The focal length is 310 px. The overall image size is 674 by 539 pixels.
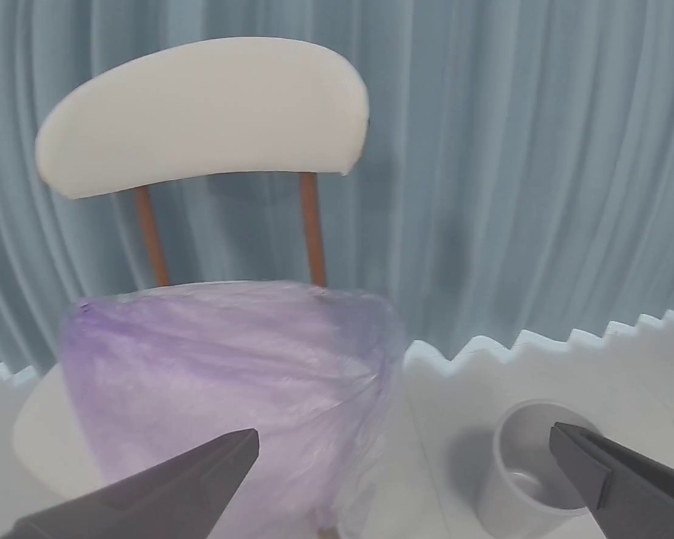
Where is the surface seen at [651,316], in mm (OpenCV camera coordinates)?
(1276, 192, 882)

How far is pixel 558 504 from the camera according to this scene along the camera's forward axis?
446 millimetres

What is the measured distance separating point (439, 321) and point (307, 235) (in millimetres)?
506

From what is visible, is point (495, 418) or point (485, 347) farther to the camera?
point (485, 347)

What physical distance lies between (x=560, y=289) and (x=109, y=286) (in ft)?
4.069

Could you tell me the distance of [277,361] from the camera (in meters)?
0.364

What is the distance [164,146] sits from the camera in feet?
1.356

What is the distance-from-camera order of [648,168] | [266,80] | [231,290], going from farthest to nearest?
1. [648,168]
2. [231,290]
3. [266,80]

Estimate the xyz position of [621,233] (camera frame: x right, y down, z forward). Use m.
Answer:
(0.866, -0.121, 0.719)

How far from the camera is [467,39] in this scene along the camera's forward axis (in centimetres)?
51.9

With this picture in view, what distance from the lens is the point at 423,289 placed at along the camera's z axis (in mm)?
848

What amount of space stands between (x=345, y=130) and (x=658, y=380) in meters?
1.226

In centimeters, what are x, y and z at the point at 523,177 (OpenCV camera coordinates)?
(46.8, -24.1, 69.3)

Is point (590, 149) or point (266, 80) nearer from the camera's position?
point (266, 80)

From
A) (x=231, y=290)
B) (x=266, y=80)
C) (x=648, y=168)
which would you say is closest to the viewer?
(x=266, y=80)

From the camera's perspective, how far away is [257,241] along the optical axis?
28.13 inches

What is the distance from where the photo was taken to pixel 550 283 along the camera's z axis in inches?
33.12

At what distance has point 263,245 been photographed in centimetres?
72.8

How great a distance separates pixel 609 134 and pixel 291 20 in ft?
2.628

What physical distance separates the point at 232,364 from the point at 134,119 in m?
0.352

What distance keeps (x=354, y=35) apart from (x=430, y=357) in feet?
2.888

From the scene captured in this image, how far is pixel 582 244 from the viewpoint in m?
0.737

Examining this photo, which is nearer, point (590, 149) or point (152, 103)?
point (152, 103)
